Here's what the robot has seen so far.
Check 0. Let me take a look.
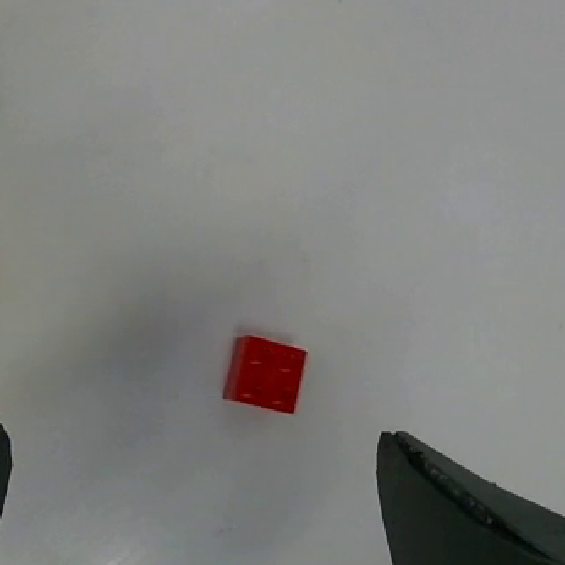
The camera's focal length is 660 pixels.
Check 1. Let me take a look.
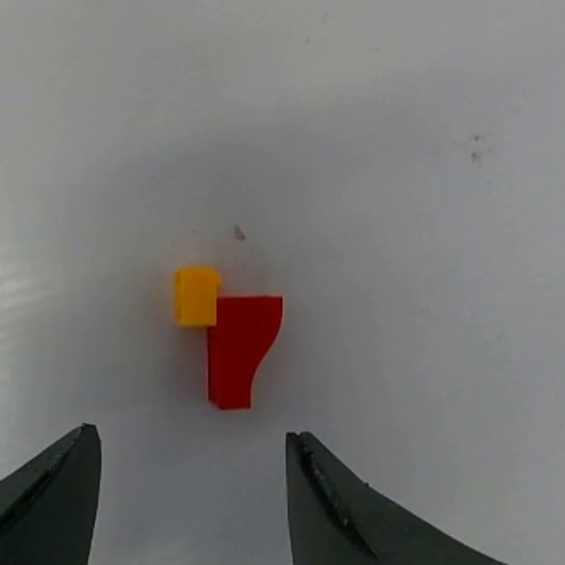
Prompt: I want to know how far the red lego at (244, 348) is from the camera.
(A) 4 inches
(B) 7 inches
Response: B

